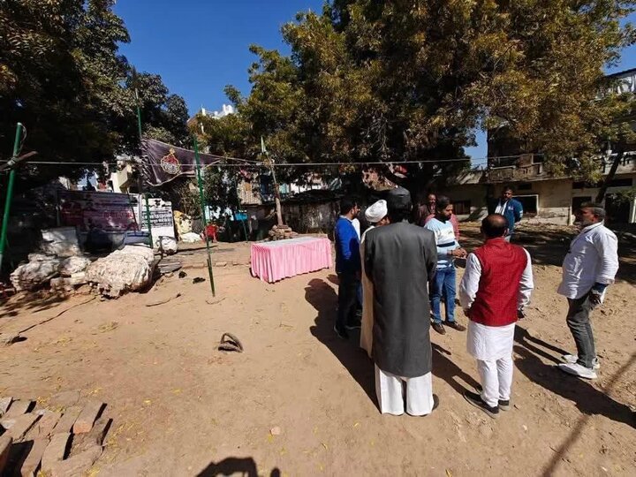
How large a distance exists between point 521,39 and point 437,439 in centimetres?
1035

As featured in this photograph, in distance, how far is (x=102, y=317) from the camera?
506 centimetres

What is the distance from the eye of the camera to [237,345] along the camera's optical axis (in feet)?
12.8

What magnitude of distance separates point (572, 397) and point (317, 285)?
433 centimetres

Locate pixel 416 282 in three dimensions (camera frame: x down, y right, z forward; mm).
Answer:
(366, 824, 2418)

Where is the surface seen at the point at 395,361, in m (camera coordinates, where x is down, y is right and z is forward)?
(1.06, 0.66, 2.48)

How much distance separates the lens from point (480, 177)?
20234 mm

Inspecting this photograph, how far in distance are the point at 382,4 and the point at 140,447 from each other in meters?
12.6

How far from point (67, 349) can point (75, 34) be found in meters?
9.83

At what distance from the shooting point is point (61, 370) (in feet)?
11.4

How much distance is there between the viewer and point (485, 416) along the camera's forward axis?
2.61 meters

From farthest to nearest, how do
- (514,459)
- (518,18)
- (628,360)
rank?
(518,18) > (628,360) > (514,459)

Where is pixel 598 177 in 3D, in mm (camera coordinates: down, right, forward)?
(-2833, 12942, 13336)

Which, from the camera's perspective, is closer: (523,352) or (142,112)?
(523,352)

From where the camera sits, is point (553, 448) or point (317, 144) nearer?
point (553, 448)

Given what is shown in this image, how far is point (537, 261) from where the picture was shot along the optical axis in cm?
784

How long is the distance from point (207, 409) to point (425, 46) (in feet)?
29.5

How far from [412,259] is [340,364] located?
180cm

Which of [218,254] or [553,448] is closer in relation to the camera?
[553,448]

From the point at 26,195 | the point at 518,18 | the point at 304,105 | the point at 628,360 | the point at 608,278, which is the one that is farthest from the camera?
the point at 26,195

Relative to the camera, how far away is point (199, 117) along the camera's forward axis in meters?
13.7

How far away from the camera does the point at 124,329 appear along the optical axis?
4.62 m

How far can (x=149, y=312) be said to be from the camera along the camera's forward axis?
17.2ft
